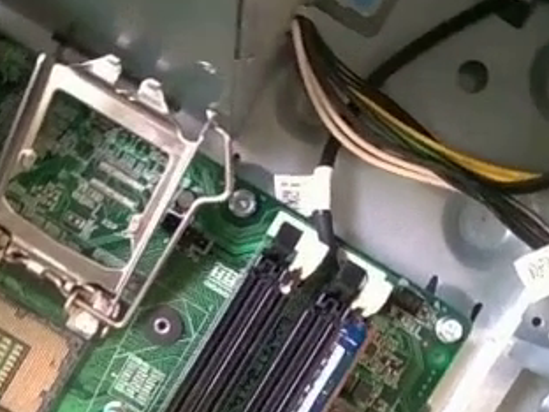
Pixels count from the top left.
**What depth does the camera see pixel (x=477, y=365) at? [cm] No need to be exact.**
It's roughly 22 cm from the lens.

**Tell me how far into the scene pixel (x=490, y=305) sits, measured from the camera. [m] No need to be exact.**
Pixel (x=490, y=305) sits about 0.22 m away.

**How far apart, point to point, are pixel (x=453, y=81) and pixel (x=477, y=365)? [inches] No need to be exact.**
Around 3 in, point to point.

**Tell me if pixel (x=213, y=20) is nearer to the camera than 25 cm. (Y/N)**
Y

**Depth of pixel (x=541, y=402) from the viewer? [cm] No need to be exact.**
Estimated at 22 cm.

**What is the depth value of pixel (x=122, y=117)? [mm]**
I'd estimate 183 mm.

